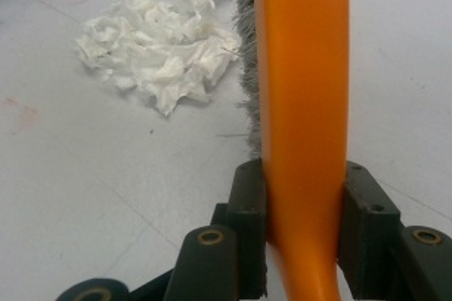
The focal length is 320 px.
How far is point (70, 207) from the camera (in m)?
0.20
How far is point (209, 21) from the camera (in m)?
0.25
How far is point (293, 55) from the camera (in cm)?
8.0
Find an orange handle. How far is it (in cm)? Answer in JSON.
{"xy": [302, 16], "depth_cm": 7.8}
